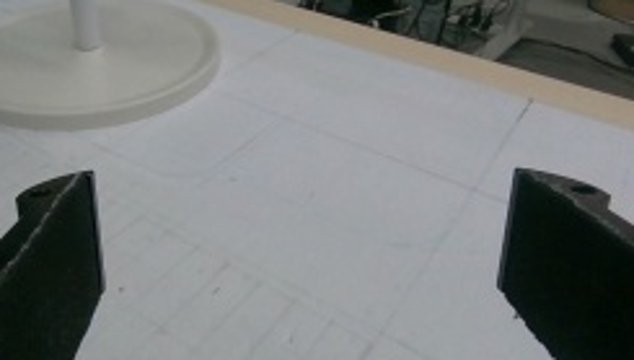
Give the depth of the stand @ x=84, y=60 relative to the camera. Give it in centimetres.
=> I'd estimate 40.6 centimetres.
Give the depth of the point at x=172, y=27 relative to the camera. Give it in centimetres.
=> I'd estimate 46.4 centimetres.
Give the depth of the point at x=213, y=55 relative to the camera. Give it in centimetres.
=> I'd estimate 42.5 centimetres.
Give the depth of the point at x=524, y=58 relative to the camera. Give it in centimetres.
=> I'd estimate 207.9 centimetres.
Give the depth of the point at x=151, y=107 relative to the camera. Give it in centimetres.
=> I'd estimate 36.8 centimetres.
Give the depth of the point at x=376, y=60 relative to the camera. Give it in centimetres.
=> I'd estimate 46.4 centimetres.
